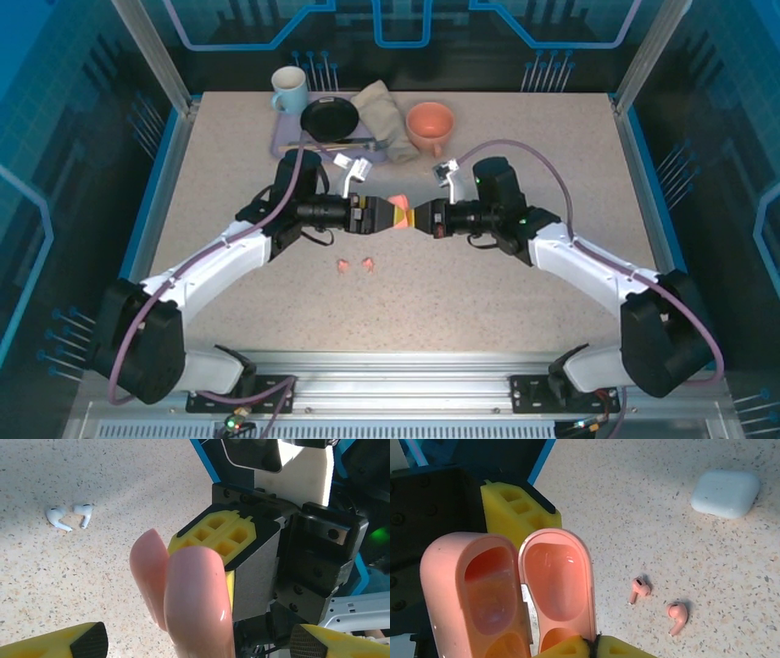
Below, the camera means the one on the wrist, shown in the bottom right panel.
In this image, is the salmon-pink charging case at pixel (554, 581) less than 0.054 m from the tips of the fingers? Reply YES or NO. YES.
The closed white case at pixel (725, 492): offset from the fingertips, in the hand frame? In metres, please. No need to be exact. 0.12 m to the right, 0.01 m up, 0.18 m forward.
